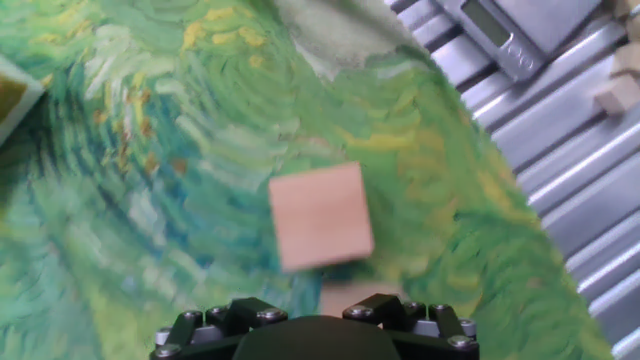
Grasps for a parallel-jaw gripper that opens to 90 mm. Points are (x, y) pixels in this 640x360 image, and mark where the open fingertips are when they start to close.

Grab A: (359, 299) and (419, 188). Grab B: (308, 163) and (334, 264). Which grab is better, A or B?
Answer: B

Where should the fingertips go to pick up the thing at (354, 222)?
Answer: [[260, 225], [376, 202]]

